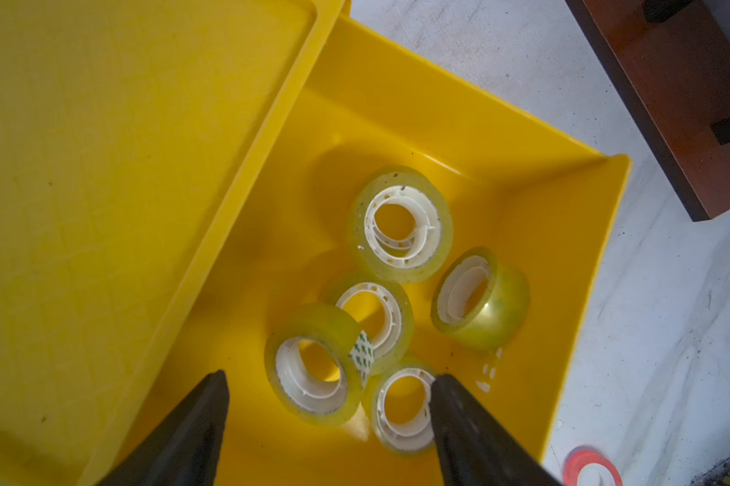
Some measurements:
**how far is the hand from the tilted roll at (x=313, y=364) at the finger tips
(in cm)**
About 6.0cm from the tilted roll at (x=313, y=364).

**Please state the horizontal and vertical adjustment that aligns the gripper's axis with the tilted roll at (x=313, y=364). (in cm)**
The gripper should go 1.0cm left and 4.1cm down.

